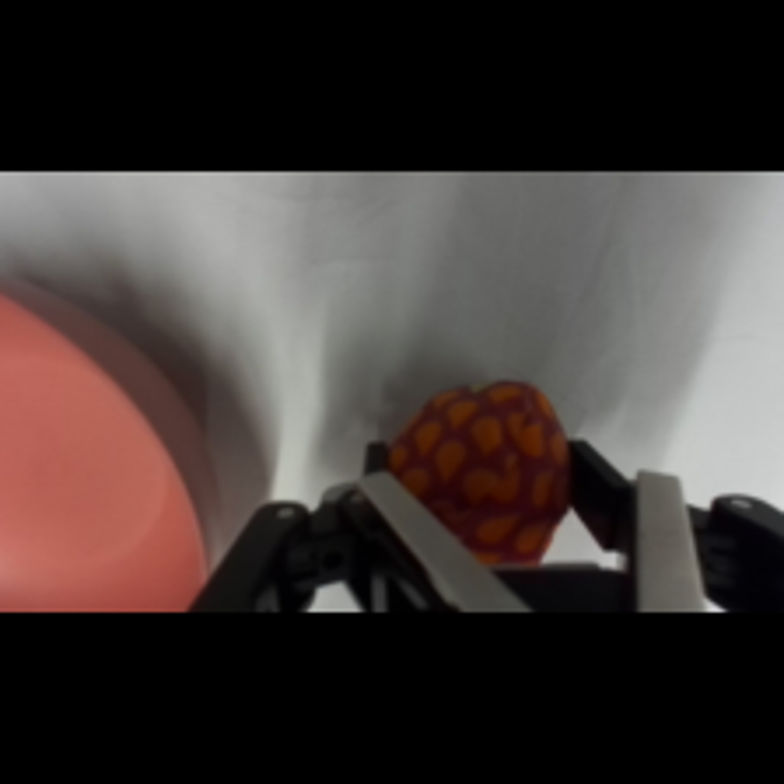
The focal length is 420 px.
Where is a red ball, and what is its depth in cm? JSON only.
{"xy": [491, 463], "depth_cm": 12.1}
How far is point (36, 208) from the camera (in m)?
0.15
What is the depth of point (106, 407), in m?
0.16
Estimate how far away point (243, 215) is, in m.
0.15
